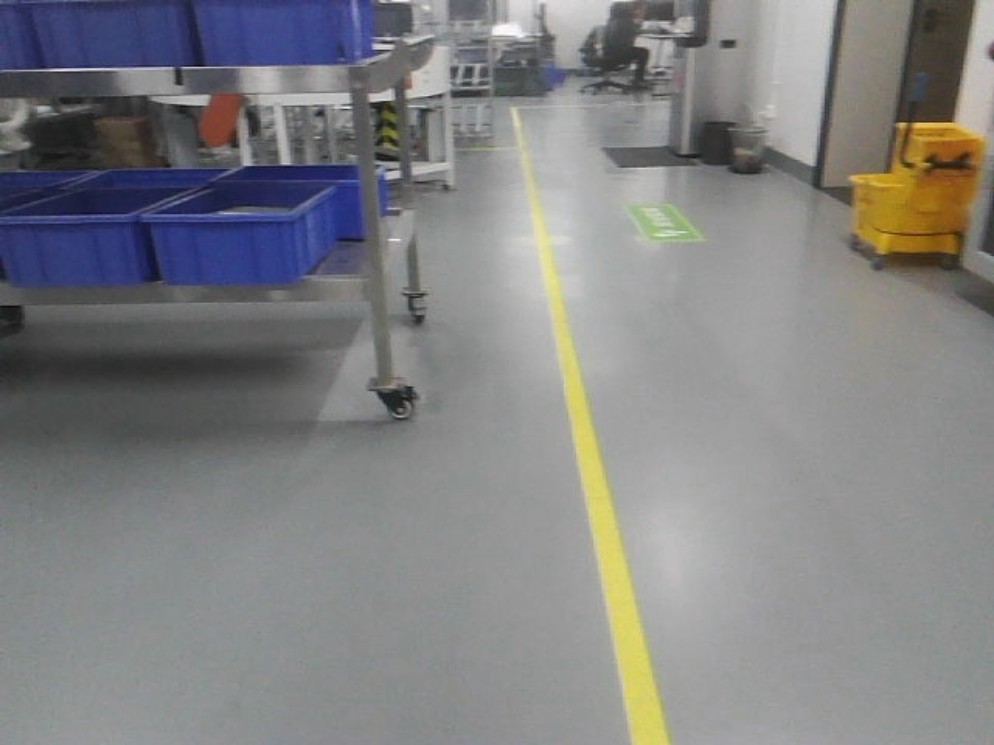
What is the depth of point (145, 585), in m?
1.46
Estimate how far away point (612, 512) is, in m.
1.63
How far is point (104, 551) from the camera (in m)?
1.55
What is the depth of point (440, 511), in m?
1.67
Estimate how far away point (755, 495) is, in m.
1.69
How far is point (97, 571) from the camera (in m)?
1.54
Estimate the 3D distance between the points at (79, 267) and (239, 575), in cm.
90.4
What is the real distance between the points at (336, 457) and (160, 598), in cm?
54.1
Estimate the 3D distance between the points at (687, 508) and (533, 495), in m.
0.33
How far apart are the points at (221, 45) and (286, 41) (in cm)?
15.9
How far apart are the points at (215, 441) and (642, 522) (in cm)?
112.9
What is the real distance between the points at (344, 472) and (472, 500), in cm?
32.2
